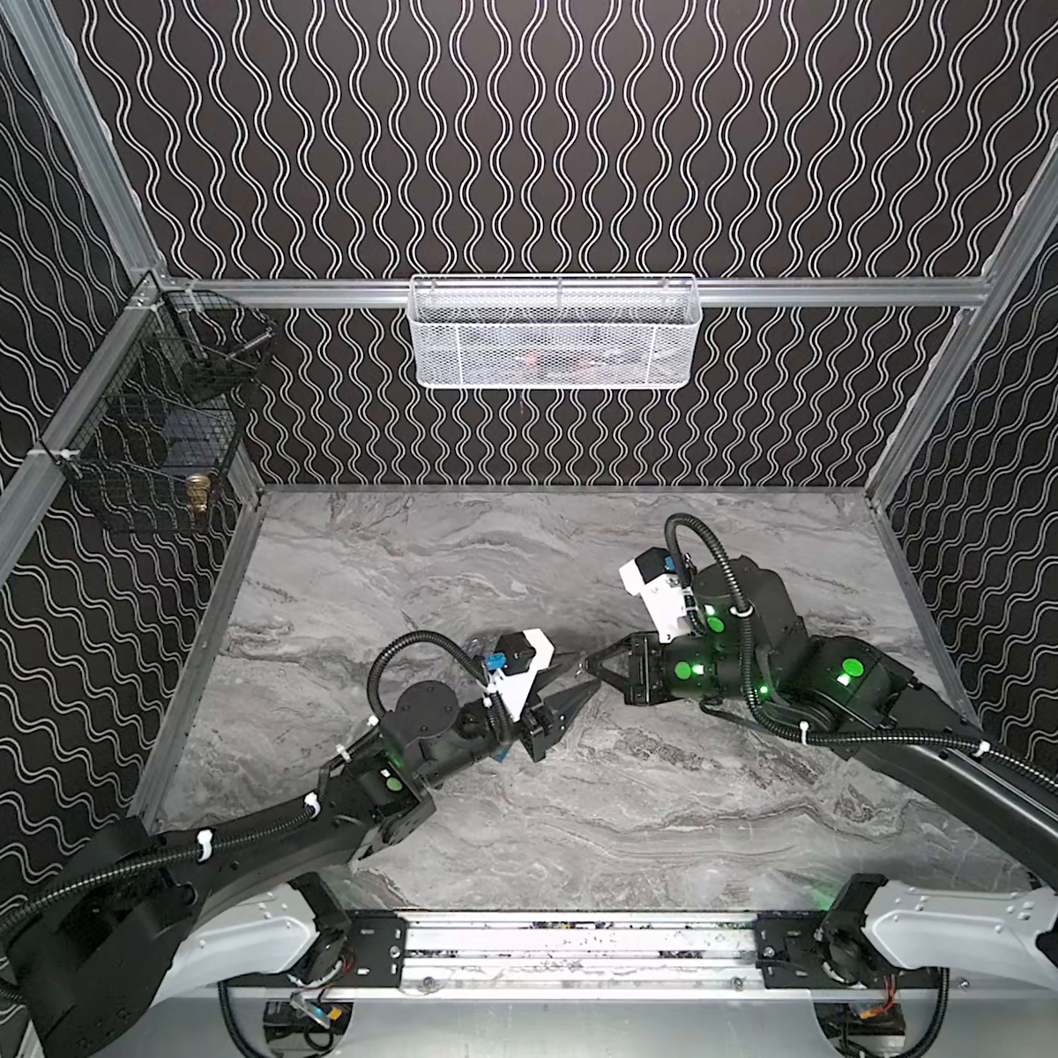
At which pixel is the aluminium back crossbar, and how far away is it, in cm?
(177, 290), 92.2 cm
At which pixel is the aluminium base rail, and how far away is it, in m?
(499, 951), 0.771 m
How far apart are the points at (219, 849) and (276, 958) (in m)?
0.205
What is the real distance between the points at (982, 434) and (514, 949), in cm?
96.0
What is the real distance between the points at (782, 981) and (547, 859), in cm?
29.1
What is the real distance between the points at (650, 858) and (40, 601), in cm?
77.8
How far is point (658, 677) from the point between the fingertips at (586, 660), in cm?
10.4
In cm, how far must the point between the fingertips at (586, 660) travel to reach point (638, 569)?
11.8
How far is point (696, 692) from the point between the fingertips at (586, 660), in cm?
13.6
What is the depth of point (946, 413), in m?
1.071
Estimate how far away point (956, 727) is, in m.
0.468
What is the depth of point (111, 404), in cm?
78.9
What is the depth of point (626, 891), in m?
0.802
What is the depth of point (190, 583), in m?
1.061
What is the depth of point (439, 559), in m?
1.120
